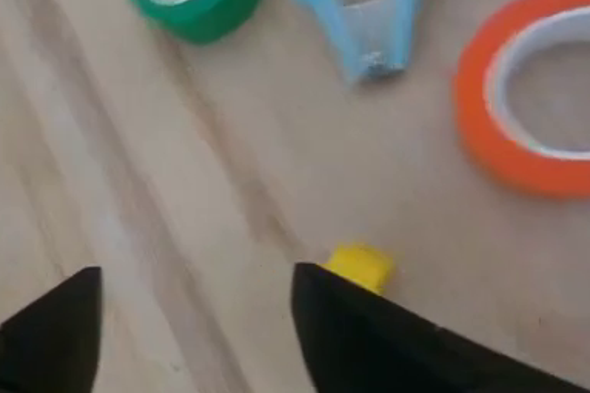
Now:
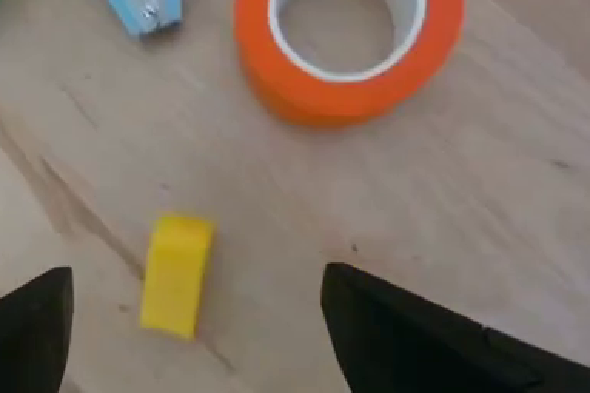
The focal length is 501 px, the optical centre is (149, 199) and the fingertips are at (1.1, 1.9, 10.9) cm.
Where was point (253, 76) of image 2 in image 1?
[462, 138]
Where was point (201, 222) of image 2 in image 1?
[380, 258]
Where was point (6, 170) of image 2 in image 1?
[220, 177]
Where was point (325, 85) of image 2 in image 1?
[540, 160]
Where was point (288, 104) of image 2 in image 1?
[493, 170]
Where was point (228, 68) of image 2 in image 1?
[443, 118]
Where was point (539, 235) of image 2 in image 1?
out of view
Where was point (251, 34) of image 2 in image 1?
[466, 101]
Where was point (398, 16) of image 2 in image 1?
out of view
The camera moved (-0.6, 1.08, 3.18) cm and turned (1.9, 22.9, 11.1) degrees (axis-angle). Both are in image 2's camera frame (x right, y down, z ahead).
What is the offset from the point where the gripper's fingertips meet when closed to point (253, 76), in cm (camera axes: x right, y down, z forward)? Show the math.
In image 1: (462, 138)
Lens distortion: small
With the camera's turn undone = (462, 138) rotated by (-1.9, -22.9, -11.1) degrees = (217, 129)
Disparity in y = 129 − 76 = 53 px
Pixels from centre = 129 − 199 = -70 px
Depth = (focal length × move down − pixels from centre × move ahead) / disparity = (501 × 1.08 − (-70) × 3.18) / 53 = (541.08 − (-222.6)) / 53 = 763.68 / 53 = 14.4 cm
Right of the camera = (x − centre x) × depth / focal length = (253 − 149) × 14.4 / 501 = 3.0 cm
Down from the camera = (y − centre y) × depth / focal length = (76 − 199) × 14.4 / 501 = -3.5 cm
Offset = (right, down, depth) − fingertips = (3.0, -3.5, 14.4) − (1.1, 1.9, 10.9) = (1.9, -5.4, 3.5) cm
Would the fingertips close on that exact spot? no
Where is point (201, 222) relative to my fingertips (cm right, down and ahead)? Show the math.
In image 1: (380, 258)
Lens distortion: small, but the point shifts too little to triangulate reliably
Depth ≈ 15.4 cm
Right of the camera = (x − centre x) × depth / focal length = (201 − 149) × 15.4 / 501 = 1.6 cm
Down from the camera = (y − centre y) × depth / focal length = (222 − 199) × 15.4 / 501 = 0.7 cm
Offset = (right, down, depth) − fingertips = (1.6, 0.7, 15.4) − (1.1, 1.9, 10.9) = (0.5, -1.2, 4.5) cm
Would the fingertips close on that exact spot? no
